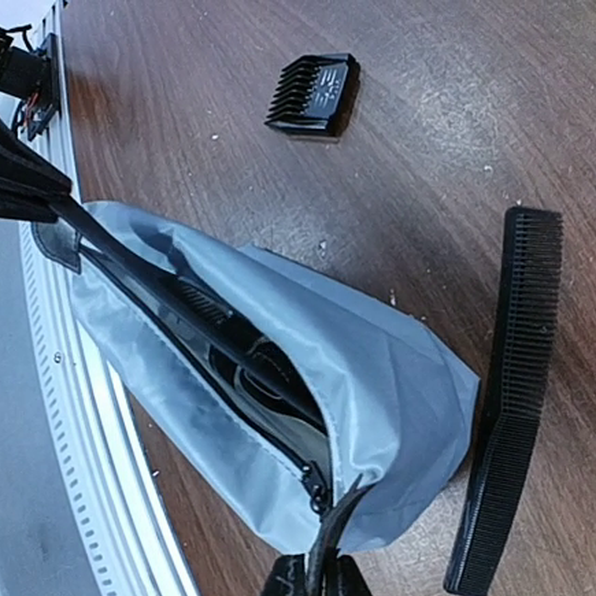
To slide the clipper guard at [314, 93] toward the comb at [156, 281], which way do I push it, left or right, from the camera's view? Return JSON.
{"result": "left"}
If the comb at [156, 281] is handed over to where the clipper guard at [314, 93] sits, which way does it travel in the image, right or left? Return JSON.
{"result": "right"}
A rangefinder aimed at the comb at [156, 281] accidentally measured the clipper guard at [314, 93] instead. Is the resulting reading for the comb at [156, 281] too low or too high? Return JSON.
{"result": "too high"}
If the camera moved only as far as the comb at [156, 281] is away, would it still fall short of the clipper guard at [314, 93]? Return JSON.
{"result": "yes"}
